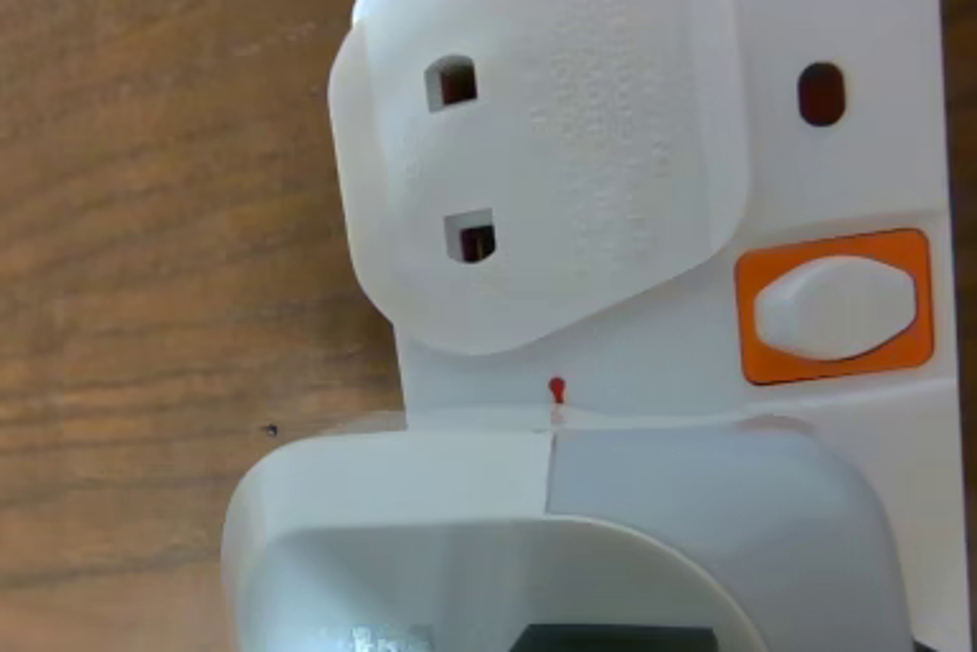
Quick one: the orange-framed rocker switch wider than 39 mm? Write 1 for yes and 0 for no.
0

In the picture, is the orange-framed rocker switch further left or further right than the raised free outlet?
right

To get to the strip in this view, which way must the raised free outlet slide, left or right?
right

